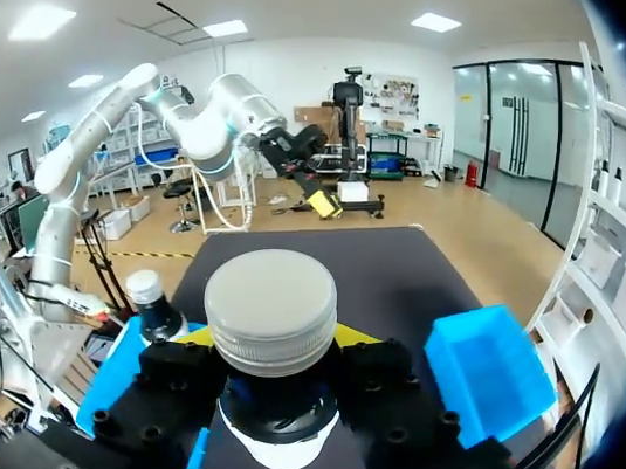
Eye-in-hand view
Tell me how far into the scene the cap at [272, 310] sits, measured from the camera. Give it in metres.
0.07 metres.
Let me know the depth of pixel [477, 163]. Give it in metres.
3.82 metres.
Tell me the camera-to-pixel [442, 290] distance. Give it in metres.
0.50 metres.
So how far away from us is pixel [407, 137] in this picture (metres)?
4.07 metres.
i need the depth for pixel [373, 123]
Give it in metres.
4.18 metres.
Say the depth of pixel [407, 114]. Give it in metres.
4.11 metres.
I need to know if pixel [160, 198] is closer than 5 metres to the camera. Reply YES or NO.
YES.
